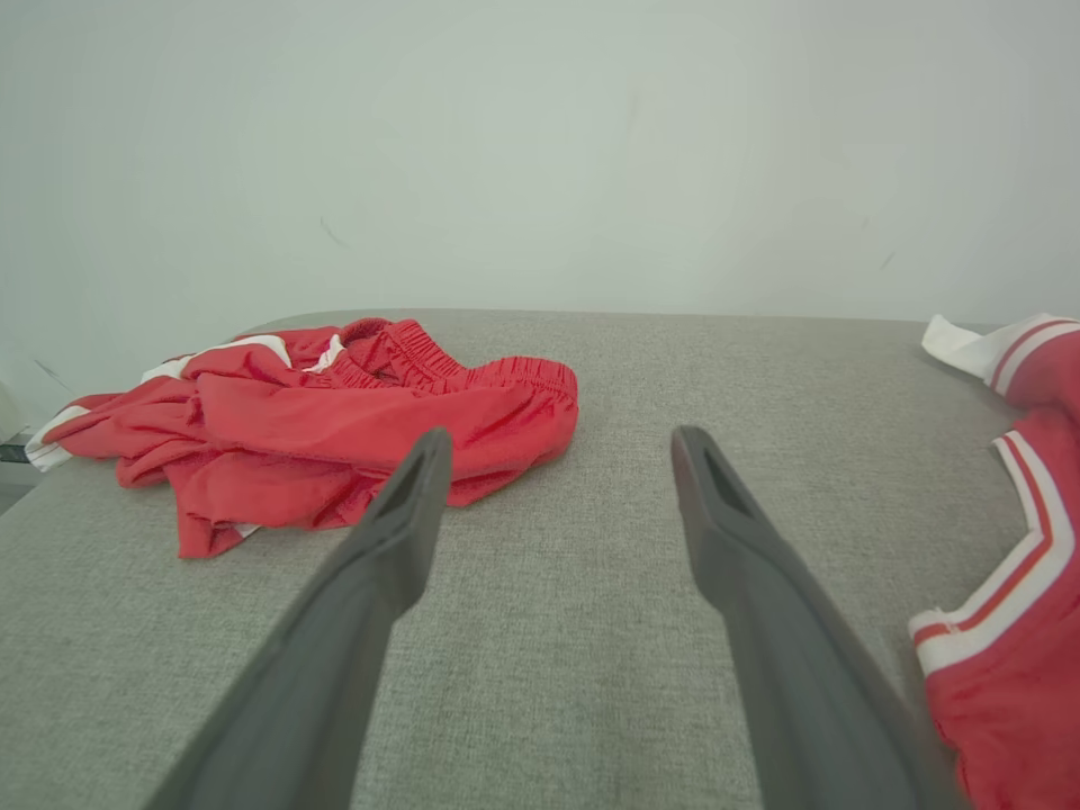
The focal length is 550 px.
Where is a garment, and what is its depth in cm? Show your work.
Position in the image: (277, 420)
Opposite edges: (116, 468), (575, 377)
Size in pixels = sqrt((575 - 116)^2 + (468 - 377)^2) = 468 px
Actual size ≈ 23.4 cm
Distance = focal length * actual size / size in pixels = 550 * 23.4 / 468 = 27.5 cm
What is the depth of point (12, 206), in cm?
60.9
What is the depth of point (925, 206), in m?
0.53
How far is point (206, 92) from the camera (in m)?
0.53
